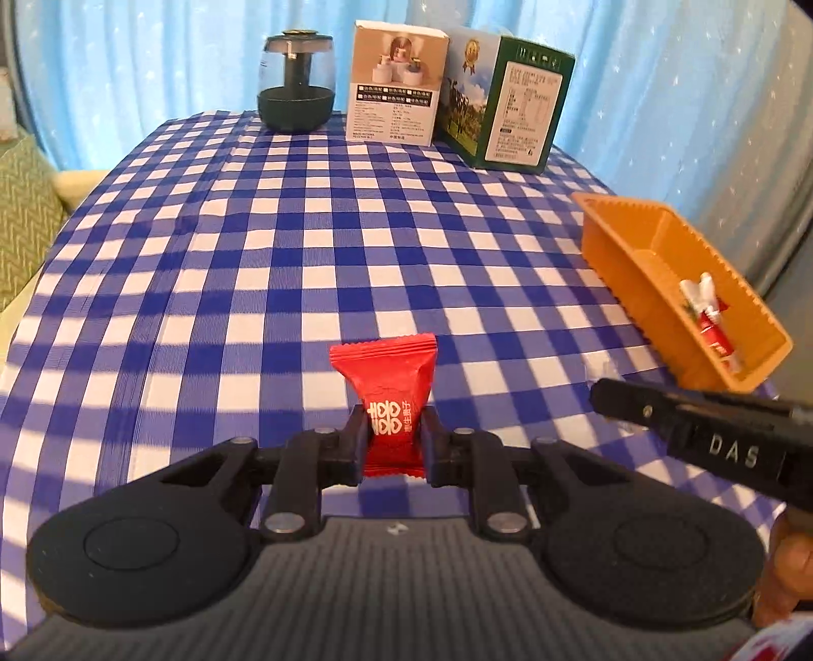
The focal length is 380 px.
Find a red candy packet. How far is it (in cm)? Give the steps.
Position in the image: (391, 372)
Edges: (381, 339), (398, 473)
Size in pixels = √((398 − 381)² + (473 − 339)²) = 135 px
Physical size ≈ 5.6 cm
Depth = focal length × physical size ÷ size in pixels = 380 × 5.6 ÷ 135 = 15.8 cm
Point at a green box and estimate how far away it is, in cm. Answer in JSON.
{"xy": [503, 90], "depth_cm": 41.3}
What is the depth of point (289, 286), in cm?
29.3
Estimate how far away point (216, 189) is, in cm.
37.3
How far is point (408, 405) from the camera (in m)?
0.146
